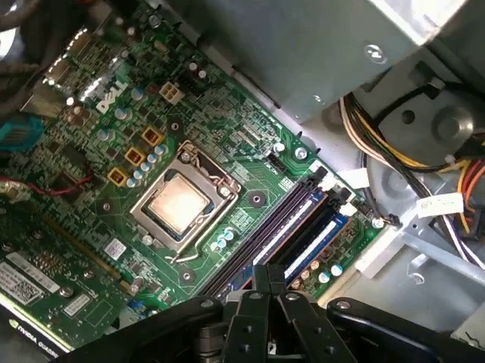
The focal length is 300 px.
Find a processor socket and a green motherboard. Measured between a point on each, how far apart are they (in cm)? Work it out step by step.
Processor socket: at (192, 194), depth ≈ 20.4 cm
Green motherboard: at (187, 162), depth ≈ 20.5 cm
Offset across the image ≈ 2.2 cm
Depth offset = 20.5 − 20.4 = 0.1 cm
Straight-line distance = √(offset across the image² + depth offset²) = √(2.2² + 0.1²) = 2.2 cm
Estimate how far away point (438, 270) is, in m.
0.227
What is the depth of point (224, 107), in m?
0.204
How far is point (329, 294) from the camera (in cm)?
22.3
